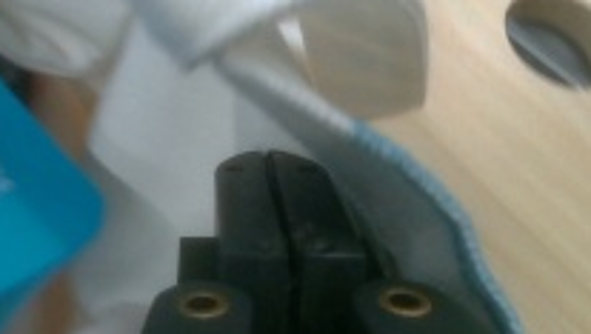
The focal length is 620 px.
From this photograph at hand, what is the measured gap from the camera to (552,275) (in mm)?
222

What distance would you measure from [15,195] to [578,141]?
21.3 centimetres

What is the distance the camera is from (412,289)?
0.074 m

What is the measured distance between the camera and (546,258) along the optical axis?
22.4cm

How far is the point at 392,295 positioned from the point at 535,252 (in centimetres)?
16.7

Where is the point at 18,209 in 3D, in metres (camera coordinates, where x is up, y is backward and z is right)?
(-0.007, -0.100, -0.047)

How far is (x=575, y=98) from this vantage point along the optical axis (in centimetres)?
25.8

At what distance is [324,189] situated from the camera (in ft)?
0.304

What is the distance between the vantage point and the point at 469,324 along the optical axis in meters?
0.068

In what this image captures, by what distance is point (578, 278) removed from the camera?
8.81 inches

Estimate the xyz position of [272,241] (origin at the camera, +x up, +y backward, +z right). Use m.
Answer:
(-0.009, -0.079, -0.003)

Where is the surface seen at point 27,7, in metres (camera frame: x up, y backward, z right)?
(0.037, -0.137, -0.063)

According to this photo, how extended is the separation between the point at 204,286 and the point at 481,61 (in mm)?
210

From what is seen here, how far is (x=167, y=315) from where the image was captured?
0.066 metres

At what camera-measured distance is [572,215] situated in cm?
23.4
